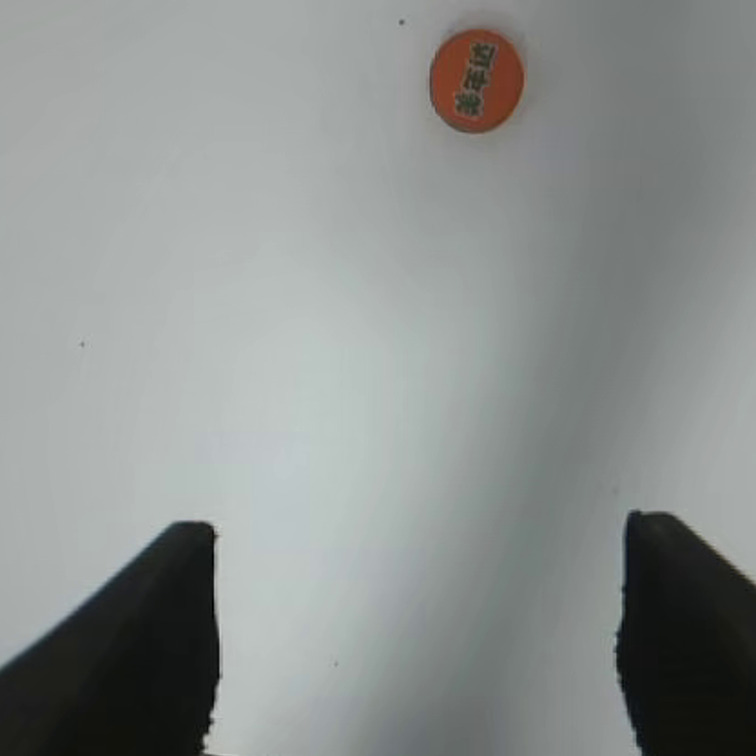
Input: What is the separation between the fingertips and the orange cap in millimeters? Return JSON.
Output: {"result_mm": 184}
